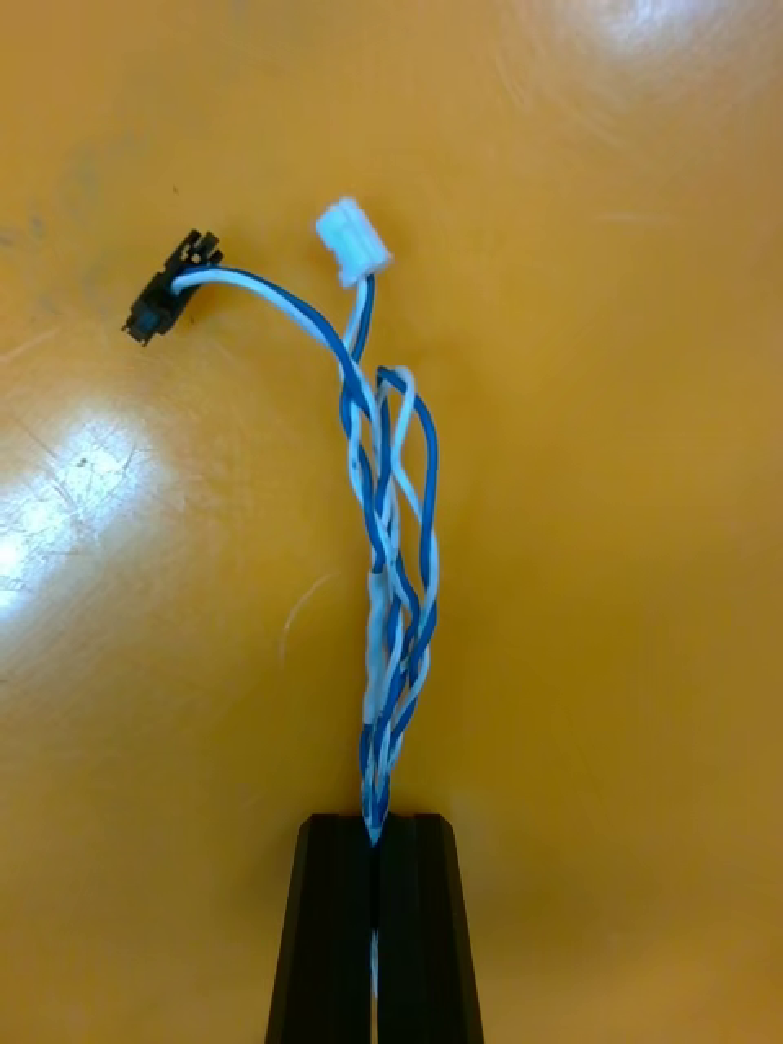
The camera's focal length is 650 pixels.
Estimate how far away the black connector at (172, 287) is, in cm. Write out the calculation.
Actual span ~ 1.4 cm
Edge pixels: (135, 338), (211, 235)
Apparent span = sqrt((211 - 135)**2 + (338 - 235)**2) = 128 px
Distance = focal length * actual span / apparent span = 650 * 1.4 / 128 = 7.1 cm
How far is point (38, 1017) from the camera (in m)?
0.116
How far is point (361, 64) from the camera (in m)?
0.072
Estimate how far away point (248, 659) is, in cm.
9.4
